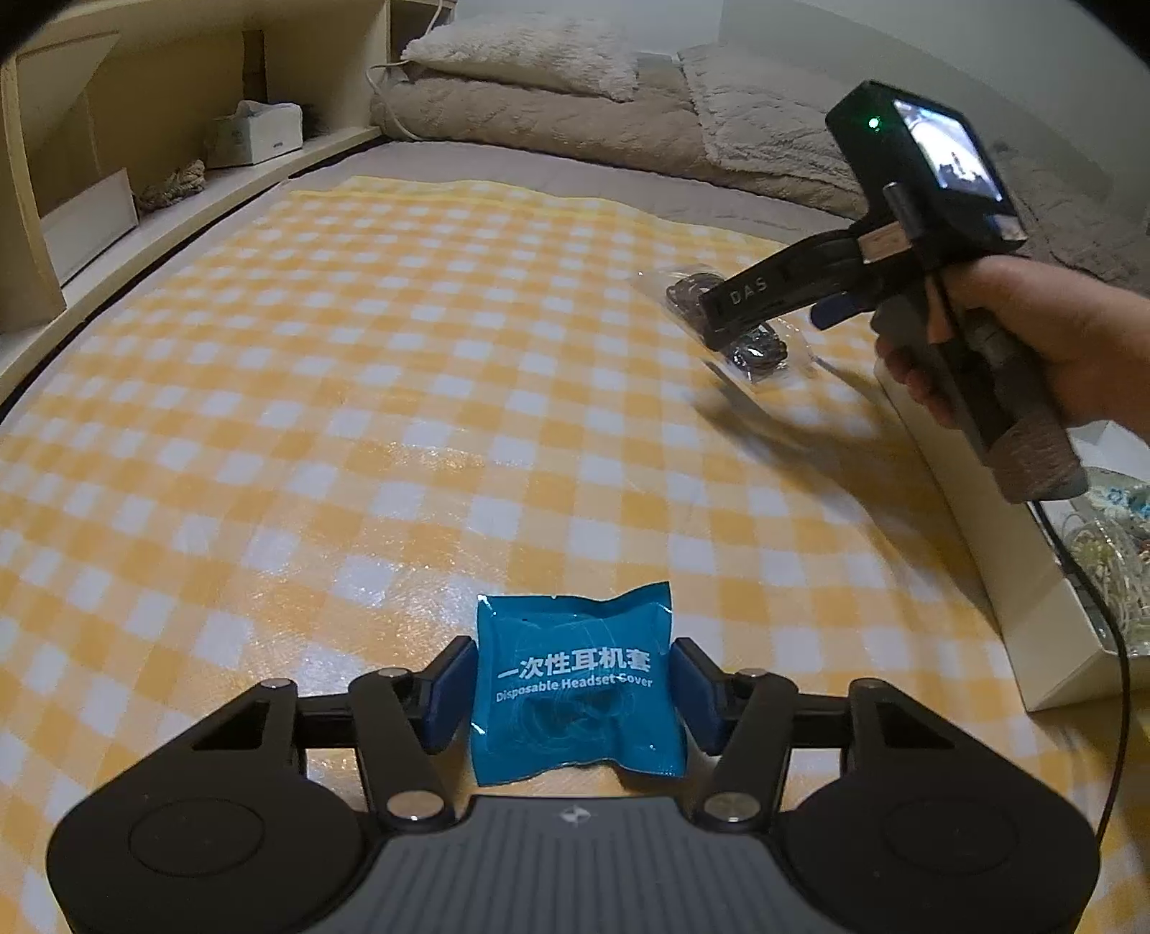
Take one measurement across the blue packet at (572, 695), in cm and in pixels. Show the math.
Physical size ≈ 4.8 cm
Edge pixels: (565, 595), (578, 766)
Apparent size = sqrt((578 - 565)^2 + (766 - 595)^2) = 171 px
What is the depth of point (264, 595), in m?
0.162
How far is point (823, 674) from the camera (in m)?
0.176
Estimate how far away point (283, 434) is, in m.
0.217
